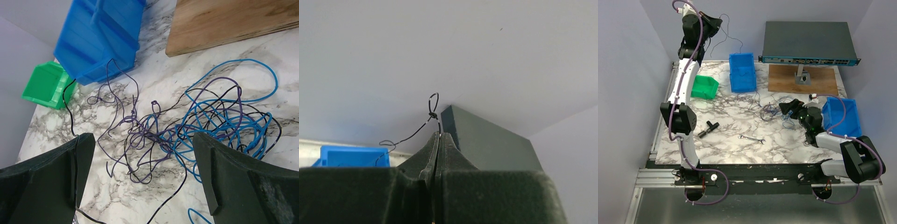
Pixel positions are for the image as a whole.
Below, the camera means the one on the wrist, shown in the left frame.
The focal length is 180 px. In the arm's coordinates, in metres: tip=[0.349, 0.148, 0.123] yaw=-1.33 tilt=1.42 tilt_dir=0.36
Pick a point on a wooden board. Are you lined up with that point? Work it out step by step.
Wooden board: pixel (224, 28)
Where the gripper would land, going straight down: (200, 162)
Error right in the picture ≈ 0.071 m
Error up in the picture ≈ 0.173 m
Picture right, in the arm's axes = (cos(yaw), sin(yaw)) = (cos(-1.33), sin(-1.33)) = (0.238, -0.971)
Picture up, in the arm's axes = (-sin(yaw), cos(yaw)) = (0.971, 0.238)
Move = error right × picture right + error up × picture up = 0.071 × (0.238, -0.971) + 0.173 × (0.971, 0.238) = (0.185, -0.028) m
Goal = tip + move = (0.349, 0.148) + (0.185, -0.028) = (0.534, 0.120) m
Distance to move = √(0.185² + (-0.028)²) = 0.187 m
Lined up (within 0.02 m)? 0.187 ≥ 0.02, so no
